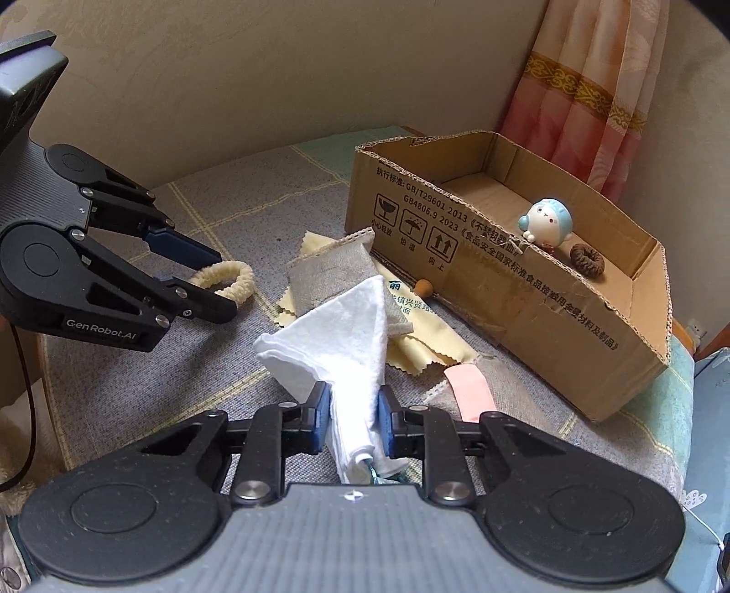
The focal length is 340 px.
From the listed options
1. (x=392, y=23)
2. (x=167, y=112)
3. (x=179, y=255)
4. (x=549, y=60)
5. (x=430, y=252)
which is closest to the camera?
(x=179, y=255)

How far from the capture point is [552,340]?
182 millimetres

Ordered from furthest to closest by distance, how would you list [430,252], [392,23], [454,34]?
[454,34], [392,23], [430,252]

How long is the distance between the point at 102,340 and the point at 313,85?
0.389 metres

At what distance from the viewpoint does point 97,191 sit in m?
0.135

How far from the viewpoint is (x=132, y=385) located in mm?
163

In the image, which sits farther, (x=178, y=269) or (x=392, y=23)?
(x=392, y=23)

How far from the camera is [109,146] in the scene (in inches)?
9.55

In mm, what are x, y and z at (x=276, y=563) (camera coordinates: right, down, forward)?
(-12, 39, 42)

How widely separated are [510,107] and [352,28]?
0.514m

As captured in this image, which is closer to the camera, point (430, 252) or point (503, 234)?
point (503, 234)

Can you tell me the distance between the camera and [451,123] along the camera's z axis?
588mm

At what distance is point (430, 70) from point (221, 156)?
0.372 meters

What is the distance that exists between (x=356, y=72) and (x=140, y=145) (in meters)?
0.292

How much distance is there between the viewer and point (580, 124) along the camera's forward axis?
0.545m

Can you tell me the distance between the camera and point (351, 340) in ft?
0.506

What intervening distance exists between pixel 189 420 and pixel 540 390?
20.7cm

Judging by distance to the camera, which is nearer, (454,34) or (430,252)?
(430,252)

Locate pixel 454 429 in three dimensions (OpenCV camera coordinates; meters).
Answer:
(0.029, 0.033, 0.090)

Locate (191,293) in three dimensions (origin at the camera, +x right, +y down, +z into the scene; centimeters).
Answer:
(-8.3, -1.0, 15.8)

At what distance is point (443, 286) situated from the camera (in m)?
0.228

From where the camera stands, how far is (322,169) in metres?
0.348

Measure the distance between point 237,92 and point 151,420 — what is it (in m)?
0.336
